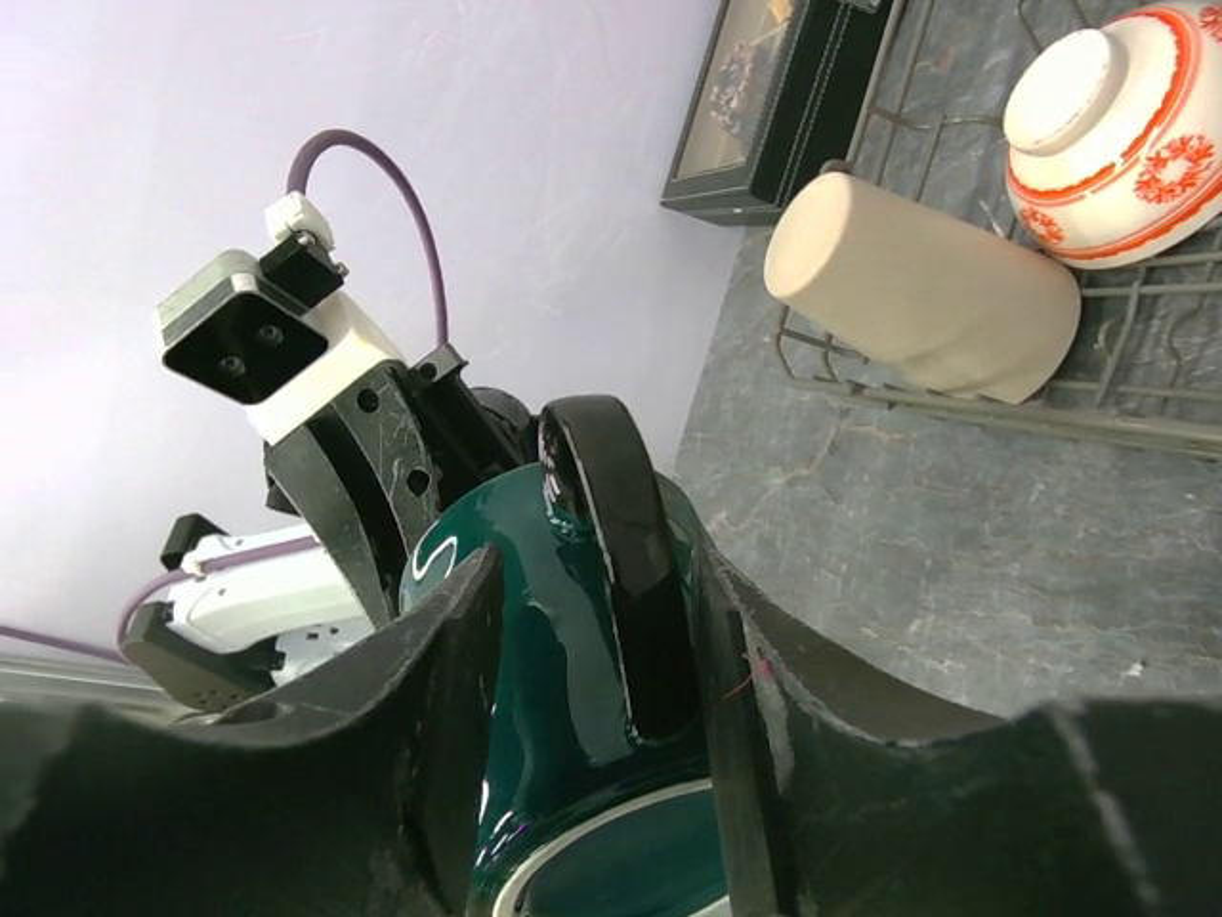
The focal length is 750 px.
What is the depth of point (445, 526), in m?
0.187
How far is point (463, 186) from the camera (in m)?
0.774
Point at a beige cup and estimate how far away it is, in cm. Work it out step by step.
Pixel: (969, 314)
Edges: (776, 233), (1064, 356)
Size in pixels = √((1064 − 776)² + (356 − 233)²) = 313 px
Real size ≈ 14.5 cm
Depth = focal length × real size ÷ size in pixels = 750 × 14.5 ÷ 313 = 34.7 cm
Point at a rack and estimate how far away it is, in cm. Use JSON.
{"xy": [1138, 381], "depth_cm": 32.3}
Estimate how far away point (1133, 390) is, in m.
0.318
